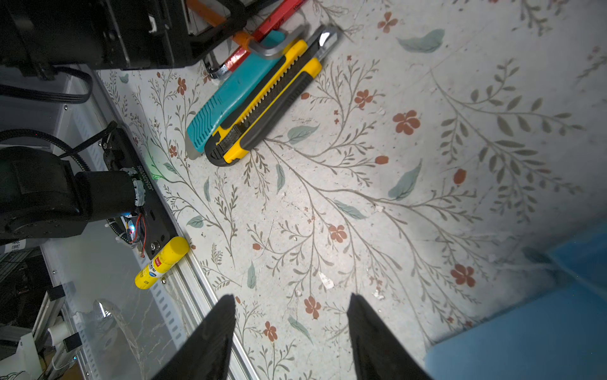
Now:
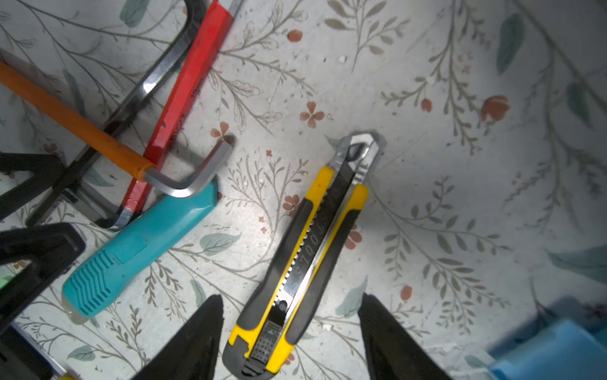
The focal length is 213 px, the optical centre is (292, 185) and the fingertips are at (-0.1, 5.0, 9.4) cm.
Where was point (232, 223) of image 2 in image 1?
[313, 117]
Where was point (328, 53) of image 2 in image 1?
out of view
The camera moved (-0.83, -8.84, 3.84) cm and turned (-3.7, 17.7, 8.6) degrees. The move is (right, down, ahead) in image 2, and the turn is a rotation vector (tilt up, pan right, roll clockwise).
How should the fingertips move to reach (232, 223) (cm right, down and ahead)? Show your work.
Match in image 1: (313, 117)
Lens distortion: small
With the camera's turn undone = (313, 117) rotated by (3.7, -17.7, -8.6) degrees = (234, 102)
Shift in y = 102 - 223 = -121 px
Pixels from centre = 102 - 185 = -83 px
Depth = (focal length * move down - pixels from centre * move ahead) / shift = (213 * (-8.84) - (-83) * 3.84) / (-121) = (-1882.92 - (-318.72)) / (-121) = -1564.2 / (-121) = 12.9 cm
Right of the camera = (x - centre x) * depth / focal length = (232 - 292) * 12.9 / 213 = -3.6 cm
Down from the camera = (y - centre y) * depth / focal length = (223 - 185) * 12.9 / 213 = 2.3 cm
Offset = (right, down, depth) - fingertips = (-3.6, 2.3, 12.9) - (-0.1, 5.0, 9.4) = (-3.5, -2.7, 3.5) cm
Between the fingers? no
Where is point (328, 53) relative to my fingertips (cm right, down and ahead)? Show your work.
Match in image 1: out of view, so can't triangulate
Estimated depth ~ 11.1 cm
Right of the camera ~ 1.9 cm
Down from the camera ~ -6.4 cm
Offset = (right, down, depth) - fingertips = (1.9, -6.4, 11.1) - (-0.1, 5.0, 9.4) = (2.0, -11.4, 1.7) cm
Between the fingers? no
